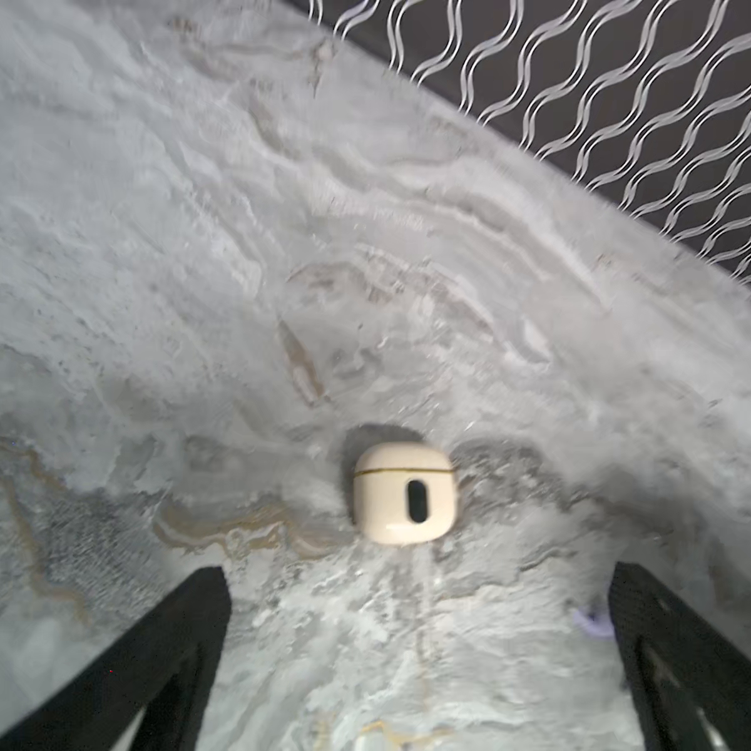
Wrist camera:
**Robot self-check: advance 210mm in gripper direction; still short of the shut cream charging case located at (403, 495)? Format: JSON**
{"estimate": false}

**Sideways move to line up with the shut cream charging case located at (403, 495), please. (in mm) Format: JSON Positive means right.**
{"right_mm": -7}

